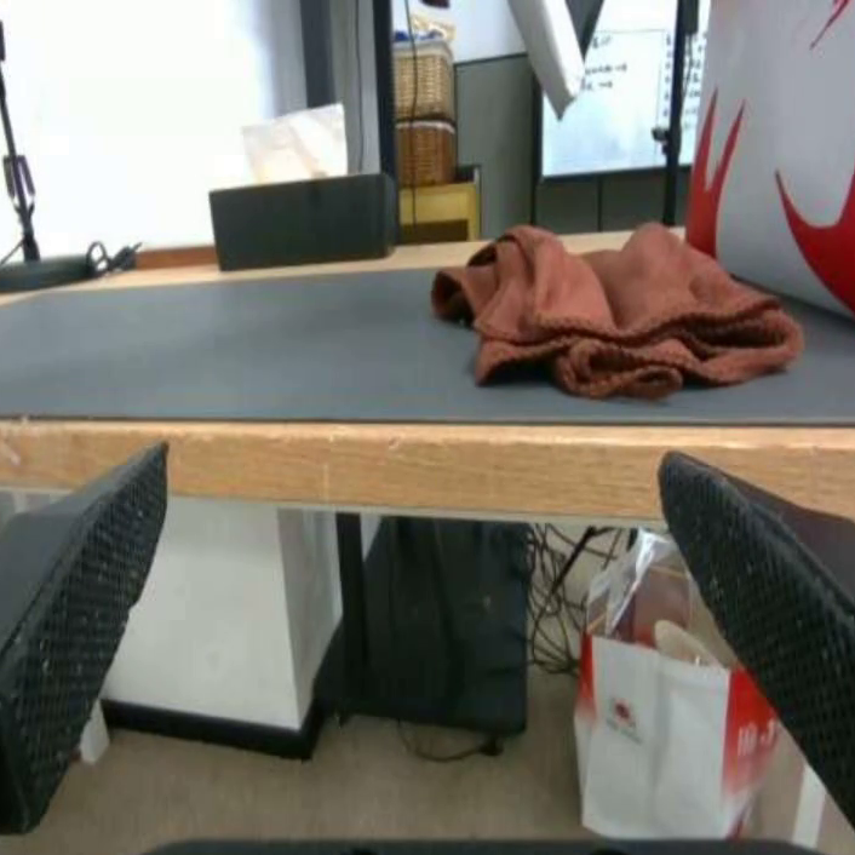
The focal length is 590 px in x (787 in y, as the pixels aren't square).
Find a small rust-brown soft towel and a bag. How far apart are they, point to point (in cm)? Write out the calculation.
Small rust-brown soft towel: pixel (644, 319), depth ≈ 23.3 cm
Bag: pixel (676, 730), depth ≈ 88.1 cm
Difference across the image ≈ 51.4 cm
Depth difference = 88.1 − 23.3 = 64.8 cm
Straight-line distance = √(difference across the image² + depth difference²) = √(51.4² + 64.8²) = 82.7 cm
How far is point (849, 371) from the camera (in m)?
0.225
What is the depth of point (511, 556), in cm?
151.5
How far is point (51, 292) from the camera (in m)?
0.764
